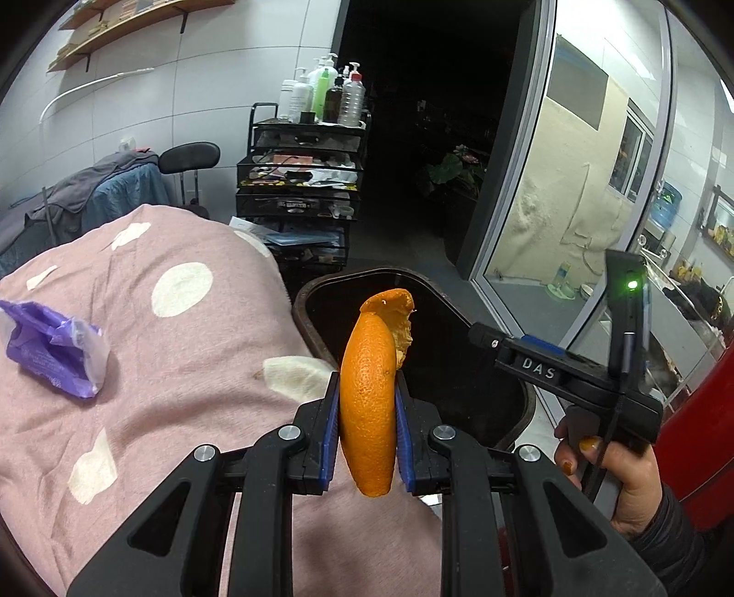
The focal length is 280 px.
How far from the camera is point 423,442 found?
7.8cm

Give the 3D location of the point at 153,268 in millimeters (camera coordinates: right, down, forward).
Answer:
(-232, -43, 238)

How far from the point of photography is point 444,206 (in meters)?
2.15

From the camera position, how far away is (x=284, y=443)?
0.235 ft

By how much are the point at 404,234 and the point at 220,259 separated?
2106mm

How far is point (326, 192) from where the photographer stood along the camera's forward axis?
692mm

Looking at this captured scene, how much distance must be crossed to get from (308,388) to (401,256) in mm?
1837

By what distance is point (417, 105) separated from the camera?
104.47 inches

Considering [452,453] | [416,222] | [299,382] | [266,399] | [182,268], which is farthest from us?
[416,222]

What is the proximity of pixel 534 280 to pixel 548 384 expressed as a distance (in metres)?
2.06

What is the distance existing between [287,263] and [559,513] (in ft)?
2.65

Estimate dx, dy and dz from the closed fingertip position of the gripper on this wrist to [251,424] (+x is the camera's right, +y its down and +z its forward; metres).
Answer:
(-0.067, 0.031, 0.012)

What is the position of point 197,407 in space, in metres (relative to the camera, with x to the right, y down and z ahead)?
(-0.101, 0.059, 0.138)

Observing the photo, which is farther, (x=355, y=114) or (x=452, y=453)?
(x=355, y=114)

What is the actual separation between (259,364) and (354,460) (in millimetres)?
98

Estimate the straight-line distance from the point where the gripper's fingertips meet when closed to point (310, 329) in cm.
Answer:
18.4

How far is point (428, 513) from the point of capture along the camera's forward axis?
0.542ft

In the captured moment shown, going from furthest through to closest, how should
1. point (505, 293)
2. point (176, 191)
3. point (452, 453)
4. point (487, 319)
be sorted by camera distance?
point (505, 293) > point (487, 319) > point (176, 191) > point (452, 453)

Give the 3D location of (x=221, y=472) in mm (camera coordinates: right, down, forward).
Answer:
(-41, 46, 62)

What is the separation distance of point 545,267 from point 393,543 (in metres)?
2.15

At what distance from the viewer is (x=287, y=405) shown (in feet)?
0.51

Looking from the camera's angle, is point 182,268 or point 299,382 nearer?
point 299,382

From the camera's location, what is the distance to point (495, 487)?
2.48 inches

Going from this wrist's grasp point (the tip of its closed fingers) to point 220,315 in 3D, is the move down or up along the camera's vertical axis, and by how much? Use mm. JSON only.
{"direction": "up", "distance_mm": 29}

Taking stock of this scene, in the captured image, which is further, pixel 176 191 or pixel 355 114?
pixel 176 191

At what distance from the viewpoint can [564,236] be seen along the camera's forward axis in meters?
1.62

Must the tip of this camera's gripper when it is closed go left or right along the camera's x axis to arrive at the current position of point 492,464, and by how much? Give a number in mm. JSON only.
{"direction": "right", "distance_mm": 37}
